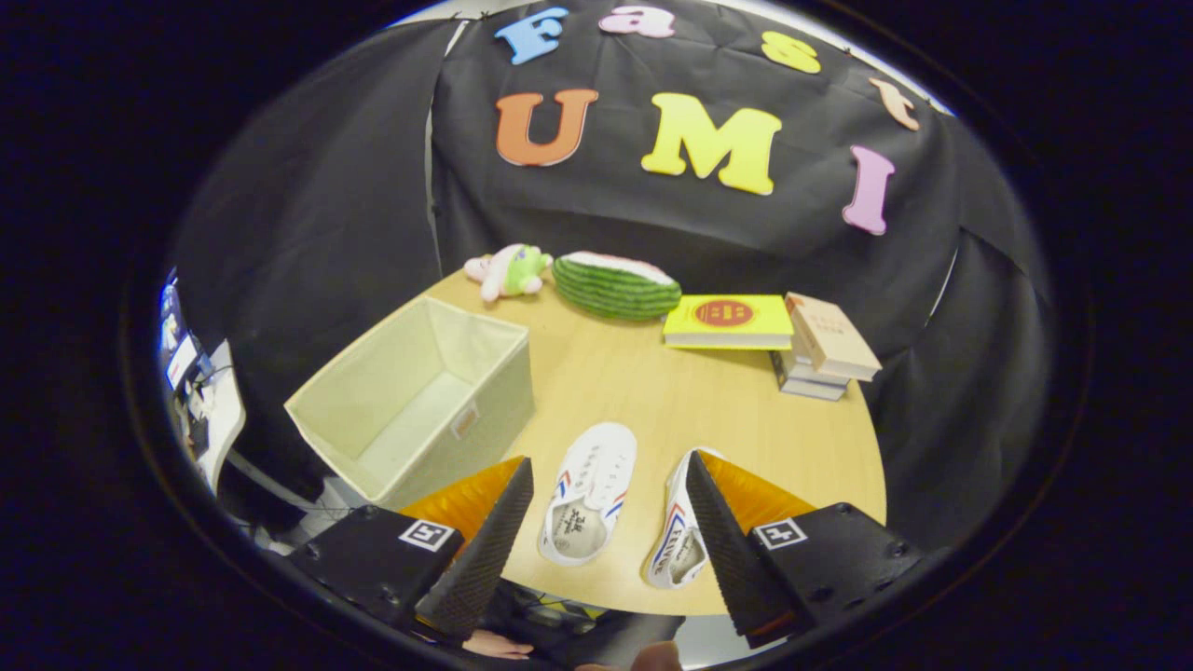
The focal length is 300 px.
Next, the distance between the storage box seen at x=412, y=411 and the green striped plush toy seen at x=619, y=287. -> 0.471 m
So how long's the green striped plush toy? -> Roughly 0.286 m at its longest.
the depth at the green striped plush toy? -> It's about 0.605 m away.
